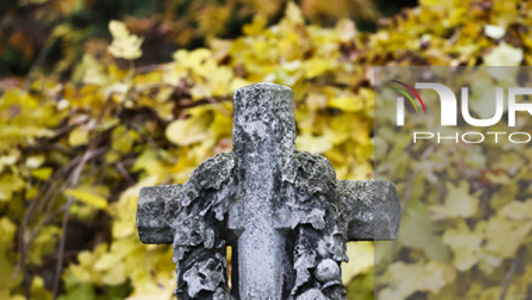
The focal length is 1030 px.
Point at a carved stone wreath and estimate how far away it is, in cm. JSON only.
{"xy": [303, 275], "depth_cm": 145.9}
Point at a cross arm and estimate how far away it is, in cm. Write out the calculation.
Position in the image: (354, 203)
Edges: (136, 215), (399, 209)
Size in the image = √((399 - 136)² + (215 - 209)²) = 263 px
True size ≈ 39.2 cm
Distance from the camera = focal length · true size / size in the image = 1030 · 39.2 / 263 = 153.5 cm
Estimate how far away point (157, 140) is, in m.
2.220
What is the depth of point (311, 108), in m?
2.119
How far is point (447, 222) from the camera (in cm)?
197.1
